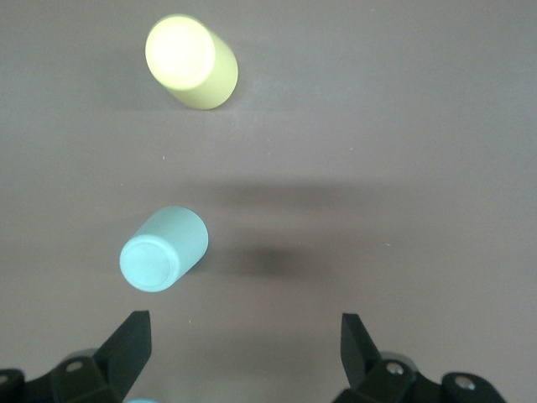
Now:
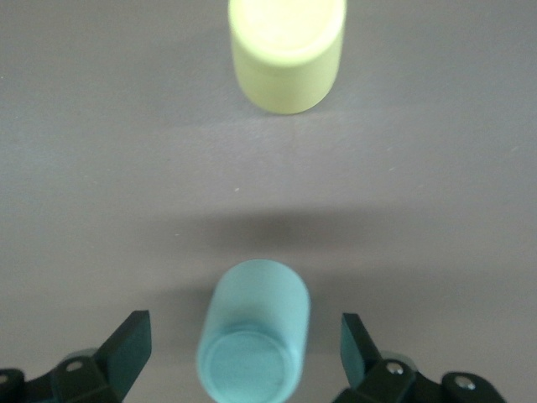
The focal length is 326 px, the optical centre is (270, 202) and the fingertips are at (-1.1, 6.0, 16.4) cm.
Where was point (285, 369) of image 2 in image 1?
[171, 268]
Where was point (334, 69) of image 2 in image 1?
[227, 83]
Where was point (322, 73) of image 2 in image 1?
[211, 90]
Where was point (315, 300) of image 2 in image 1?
[212, 236]
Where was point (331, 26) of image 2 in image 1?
[207, 63]
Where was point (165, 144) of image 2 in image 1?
[115, 121]
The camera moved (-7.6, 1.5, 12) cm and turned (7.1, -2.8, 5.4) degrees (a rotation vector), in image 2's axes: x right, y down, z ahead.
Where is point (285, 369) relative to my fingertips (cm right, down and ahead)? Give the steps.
Match in image 1: (171, 268)
Lens distortion: small
Corrected for the turn = (171, 268) rotated by (-7.1, 2.8, -5.4) degrees = (194, 319)
Parallax in x = 194 − 285 = -91 px
Pixels from centre = 194 − 270 = -76 px
Depth = (focal length × move right − pixels from centre × move ahead) ÷ parallax = (326 × (-7.6) − (-76) × 12) ÷ (-91) = (-2477.6 − (-912)) ÷ (-91) = -1565.6 ÷ (-91) = 17.2 cm
Right of the camera = (x − centre x) × depth ÷ focal length = (285 − 270) × 17.2 ÷ 326 = 0.8 cm
Down from the camera = (y − centre y) × depth ÷ focal length = (369 − 202) × 17.2 ÷ 326 = 8.8 cm
From the fingertips = (right, down, depth) − fingertips = (0.8, 8.8, 17.2) − (-1.1, 6.0, 16.4) = (1.9, 2.8, 0.8) cm
Would the fingertips close on that exact spot? no
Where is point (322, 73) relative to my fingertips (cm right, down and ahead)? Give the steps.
Match in image 1: (211, 90)
Lens distortion: small
Corrected for the turn = (211, 90) rotated by (-7.1, 2.8, -5.4) degrees = (221, 139)
Parallax in x = 221 − 322 = -101 px
Pixels from centre = 221 − 270 = -49 px
Depth = (focal length × move right − pixels from centre × move ahead) ÷ parallax = (326 × (-7.6) − (-49) × 12) ÷ (-101) = (-2477.6 − (-588)) ÷ (-101) = -1889.6 ÷ (-101) = 18.7 cm
Right of the camera = (x − centre x) × depth ÷ focal length = (322 − 270) × 18.7 ÷ 326 = 3.0 cm
Down from the camera = (y − centre y) × depth ÷ focal length = (73 − 202) × 18.7 ÷ 326 = -7.4 cm
From the fingertips = (right, down, depth) − fingertips = (3.0, -7.4, 18.7) − (-1.1, 6.0, 16.4) = (4.1, -13.4, 2.3) cm
Would the fingertips close on that exact spot? no
